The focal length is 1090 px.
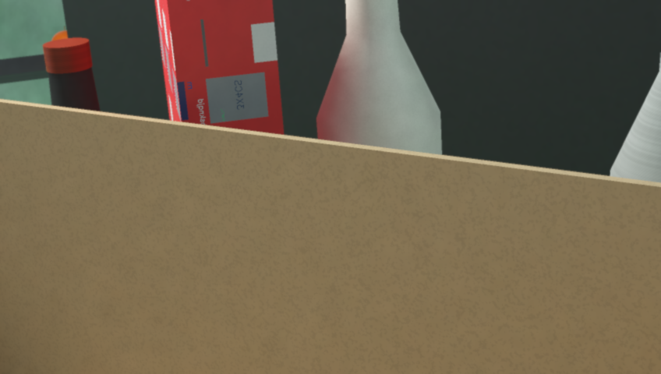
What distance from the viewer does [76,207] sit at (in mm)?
620

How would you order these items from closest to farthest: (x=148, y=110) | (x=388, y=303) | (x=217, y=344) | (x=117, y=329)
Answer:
(x=388, y=303) < (x=217, y=344) < (x=117, y=329) < (x=148, y=110)

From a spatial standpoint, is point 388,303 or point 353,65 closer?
point 388,303

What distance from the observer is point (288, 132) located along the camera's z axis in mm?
1118

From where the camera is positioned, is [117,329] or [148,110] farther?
[148,110]

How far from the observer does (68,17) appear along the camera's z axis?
1.255 metres

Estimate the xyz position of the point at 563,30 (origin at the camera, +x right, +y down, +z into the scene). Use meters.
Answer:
(0.194, -0.130, 0.909)

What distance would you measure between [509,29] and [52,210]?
0.462m

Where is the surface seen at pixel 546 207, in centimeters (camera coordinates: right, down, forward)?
(9.0, 0.9, 45.5)

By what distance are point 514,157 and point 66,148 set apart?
480 millimetres

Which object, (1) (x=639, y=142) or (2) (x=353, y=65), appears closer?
(1) (x=639, y=142)

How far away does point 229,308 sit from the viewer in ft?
1.897

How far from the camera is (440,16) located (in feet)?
3.191

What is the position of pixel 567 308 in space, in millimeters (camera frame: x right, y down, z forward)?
(101, 52, 465)

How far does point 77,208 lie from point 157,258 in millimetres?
60

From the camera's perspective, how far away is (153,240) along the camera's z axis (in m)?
0.593

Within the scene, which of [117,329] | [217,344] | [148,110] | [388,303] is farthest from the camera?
[148,110]

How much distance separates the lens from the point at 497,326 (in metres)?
0.488

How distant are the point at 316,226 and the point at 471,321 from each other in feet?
0.291

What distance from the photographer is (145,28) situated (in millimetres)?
1189

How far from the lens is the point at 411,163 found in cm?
48.5

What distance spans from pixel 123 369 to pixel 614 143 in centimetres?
47.3

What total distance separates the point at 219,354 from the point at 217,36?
0.562ft
